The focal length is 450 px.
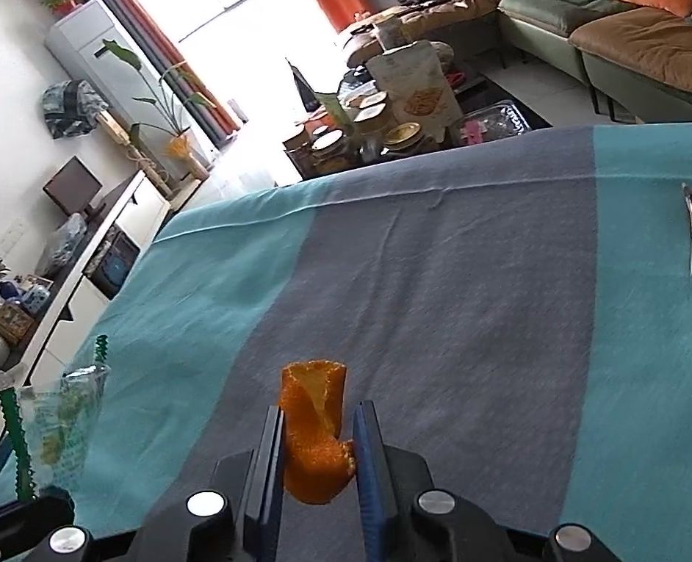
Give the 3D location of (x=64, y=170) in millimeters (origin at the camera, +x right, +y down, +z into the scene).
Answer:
(-1765, -730, 2401)

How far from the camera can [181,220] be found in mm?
387

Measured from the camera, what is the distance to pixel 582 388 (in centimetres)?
13.1

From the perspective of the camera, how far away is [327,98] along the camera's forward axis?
3.546 feet

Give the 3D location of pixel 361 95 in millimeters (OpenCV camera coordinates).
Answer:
(46, -481, 1106)

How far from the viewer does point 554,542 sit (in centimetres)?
6.2

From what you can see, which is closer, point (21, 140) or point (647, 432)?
point (647, 432)

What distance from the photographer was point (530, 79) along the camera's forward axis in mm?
1798

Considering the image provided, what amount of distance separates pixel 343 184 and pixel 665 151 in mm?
190

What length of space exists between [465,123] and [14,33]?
3.372 meters

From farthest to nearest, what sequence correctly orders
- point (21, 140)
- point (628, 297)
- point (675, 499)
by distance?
point (21, 140) > point (628, 297) > point (675, 499)

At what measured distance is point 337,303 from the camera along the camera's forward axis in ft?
0.716

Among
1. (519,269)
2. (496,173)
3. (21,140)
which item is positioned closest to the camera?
(519,269)

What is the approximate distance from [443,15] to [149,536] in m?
2.238

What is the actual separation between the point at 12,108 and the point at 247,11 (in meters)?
2.023

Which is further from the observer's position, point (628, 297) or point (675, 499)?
point (628, 297)

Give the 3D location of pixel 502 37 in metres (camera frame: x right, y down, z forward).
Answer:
(0.792, -1.219, 1.920)

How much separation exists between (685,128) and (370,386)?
0.206m

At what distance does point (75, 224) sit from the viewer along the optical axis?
2.227 m

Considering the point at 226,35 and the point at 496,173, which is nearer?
the point at 496,173

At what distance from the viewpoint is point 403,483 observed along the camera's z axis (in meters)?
0.085

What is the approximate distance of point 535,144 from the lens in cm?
21.9

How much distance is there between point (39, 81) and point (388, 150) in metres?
3.012
